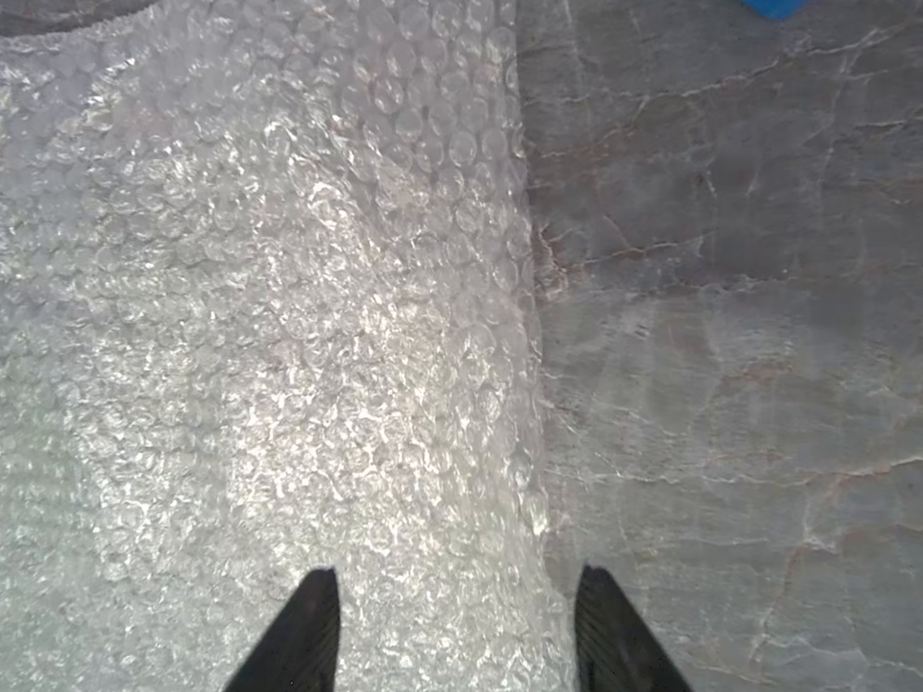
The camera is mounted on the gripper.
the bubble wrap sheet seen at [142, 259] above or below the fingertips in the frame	above
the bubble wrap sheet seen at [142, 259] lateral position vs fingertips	12 cm left
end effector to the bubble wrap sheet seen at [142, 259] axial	12 cm
